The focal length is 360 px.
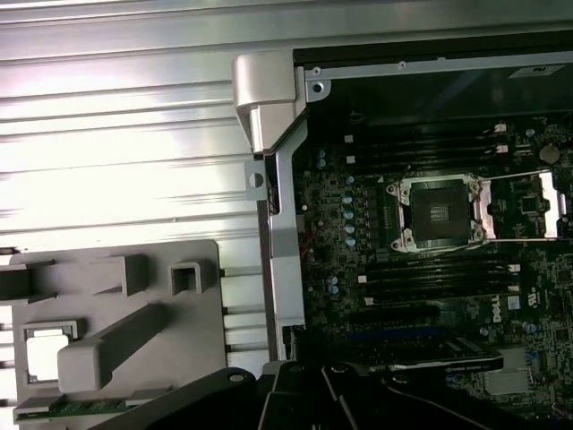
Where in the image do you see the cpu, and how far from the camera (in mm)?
(45, 356), 350 mm

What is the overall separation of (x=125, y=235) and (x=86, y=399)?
173 millimetres

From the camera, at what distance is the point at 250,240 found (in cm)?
37.1

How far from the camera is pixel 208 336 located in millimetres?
365

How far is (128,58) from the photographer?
14.73 inches

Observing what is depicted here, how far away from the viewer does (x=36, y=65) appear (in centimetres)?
37.5

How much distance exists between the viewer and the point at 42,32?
14.79 inches

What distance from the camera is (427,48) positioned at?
0.204m

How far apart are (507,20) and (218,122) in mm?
322

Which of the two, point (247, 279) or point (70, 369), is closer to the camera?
point (70, 369)

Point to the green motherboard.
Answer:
(537, 296)

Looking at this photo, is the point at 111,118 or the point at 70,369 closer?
the point at 70,369

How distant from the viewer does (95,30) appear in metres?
0.375

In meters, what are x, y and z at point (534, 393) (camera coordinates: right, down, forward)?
(0.250, 0.172, 0.351)

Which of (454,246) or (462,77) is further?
(454,246)

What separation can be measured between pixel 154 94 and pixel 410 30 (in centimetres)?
27.8

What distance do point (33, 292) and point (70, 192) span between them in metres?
0.111

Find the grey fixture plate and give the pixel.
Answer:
[117, 279]

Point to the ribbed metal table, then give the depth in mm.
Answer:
(117, 152), 373 mm

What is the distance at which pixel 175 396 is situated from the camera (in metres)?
0.093

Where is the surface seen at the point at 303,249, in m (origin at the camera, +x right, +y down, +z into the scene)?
(0.019, 0.027, 0.345)
